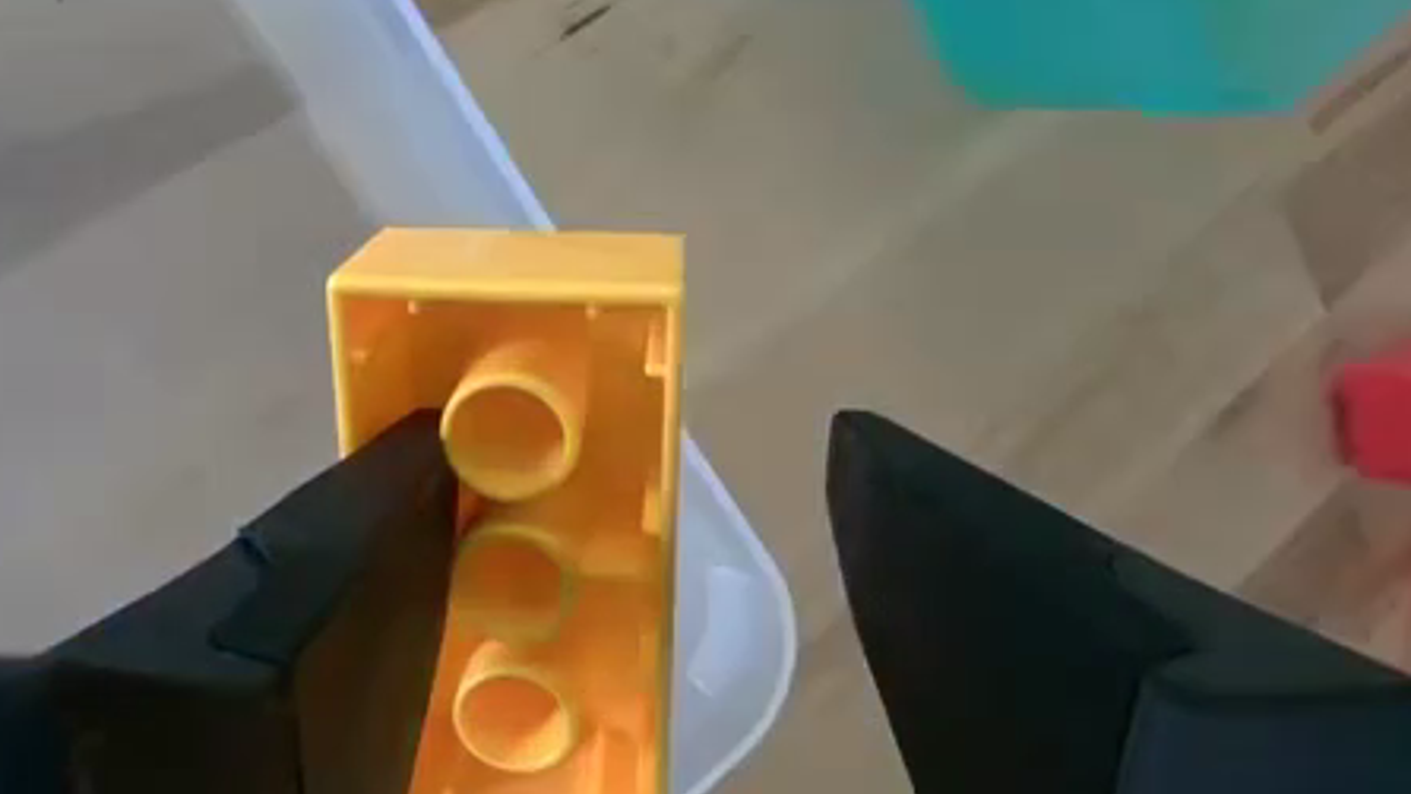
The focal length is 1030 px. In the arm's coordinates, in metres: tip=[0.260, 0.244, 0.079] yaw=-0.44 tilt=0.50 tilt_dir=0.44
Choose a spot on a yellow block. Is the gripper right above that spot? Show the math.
Yellow block: pixel (510, 533)
Going straight down, the gripper lands at: (460, 397)
Gap right in the image ≈ -0.020 m (as if seen from straight overhead; perspective puts the point's pixel right of the landing spot)
Gap up in the image ≈ -0.004 m
Image right, in the arm's axes = (cos(yaw), sin(yaw)) = (cos(-0.44), sin(-0.44)) = (0.905, -0.426)
Image up, in the arm's axes = (-sin(yaw), cos(yaw)) = (0.426, 0.905)
Move = gap right × image right + gap up × image up = -0.020 × (0.905, -0.426) + (-0.004) × (0.426, 0.905) = (-0.020, 0.005) m
Target = tip + move = (0.260, 0.244) + (-0.020, 0.005) = (0.240, 0.249) m
Length of the move = √((-0.020)² + 0.005²) = 0.021 m
Lined up (within 0.02 m)? 0.021 ≥ 0.02, so no
